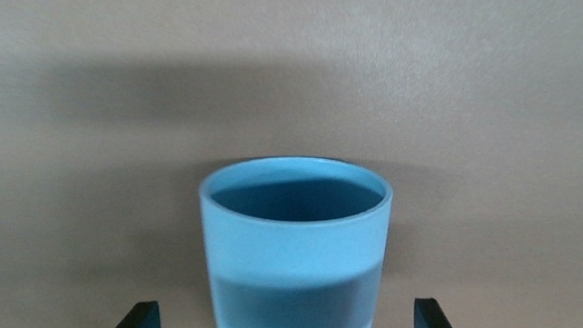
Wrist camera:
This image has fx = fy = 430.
Question: Depth estimate for the cup at column 295, row 249, please. In inches, please.
Answer: 5.9 in

Question: how far left right up down to get on the cup at column 295, row 249
In inches, please.
Answer: right by 0.1 in / up by 1.0 in

